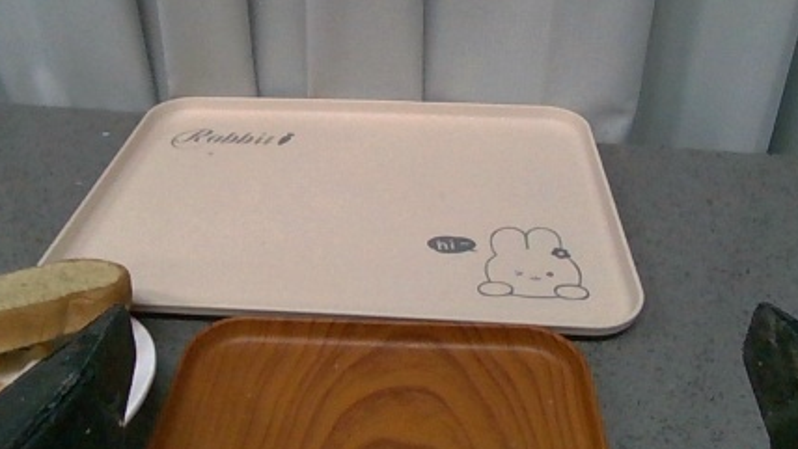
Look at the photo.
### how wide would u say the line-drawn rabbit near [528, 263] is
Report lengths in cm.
About 5.8 cm.

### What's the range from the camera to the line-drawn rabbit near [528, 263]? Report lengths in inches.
About 19.1 in.

